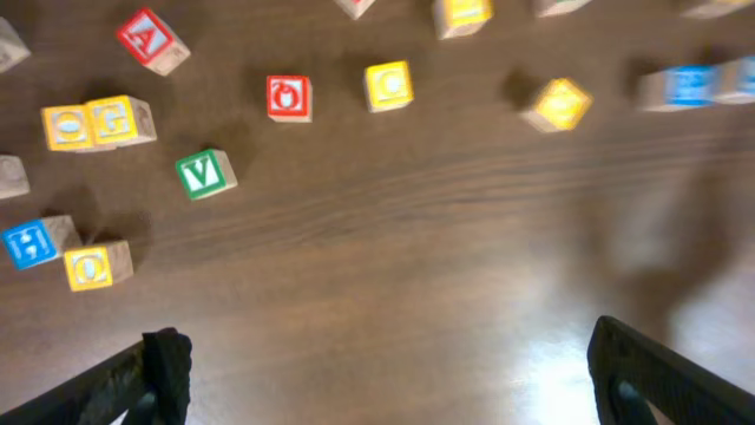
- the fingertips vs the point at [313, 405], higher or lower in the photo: Higher.
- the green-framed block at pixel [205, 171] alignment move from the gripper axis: 5.4 in left, then 1.3 in down.
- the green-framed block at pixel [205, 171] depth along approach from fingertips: 8.5 in.
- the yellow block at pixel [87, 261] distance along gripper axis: 6.9 in.
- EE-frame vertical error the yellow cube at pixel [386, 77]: 1.4 in up.
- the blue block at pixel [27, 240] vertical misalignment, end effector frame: 2.8 in down.
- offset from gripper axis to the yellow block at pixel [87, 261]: 8.9 in left, then 3.6 in down.
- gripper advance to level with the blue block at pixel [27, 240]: 7.0 in.
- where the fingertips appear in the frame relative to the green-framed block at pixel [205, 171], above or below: Below.
